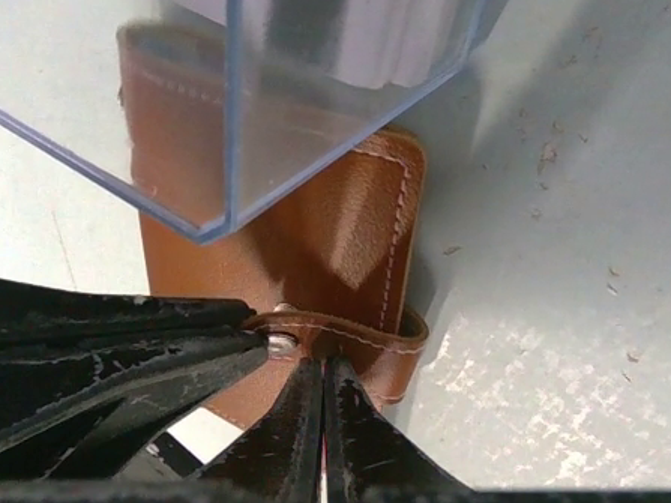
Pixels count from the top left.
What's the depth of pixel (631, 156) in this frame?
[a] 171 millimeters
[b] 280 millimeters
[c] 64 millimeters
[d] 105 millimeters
d
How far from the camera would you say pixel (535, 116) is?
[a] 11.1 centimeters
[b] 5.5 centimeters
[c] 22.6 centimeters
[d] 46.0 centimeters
a
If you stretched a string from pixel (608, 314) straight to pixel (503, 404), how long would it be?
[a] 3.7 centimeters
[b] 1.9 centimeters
a
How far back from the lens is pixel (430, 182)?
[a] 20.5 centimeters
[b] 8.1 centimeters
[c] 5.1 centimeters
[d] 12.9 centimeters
d
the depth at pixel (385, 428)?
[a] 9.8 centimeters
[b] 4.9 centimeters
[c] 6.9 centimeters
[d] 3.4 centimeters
a
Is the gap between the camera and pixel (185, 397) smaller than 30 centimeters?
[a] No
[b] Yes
b
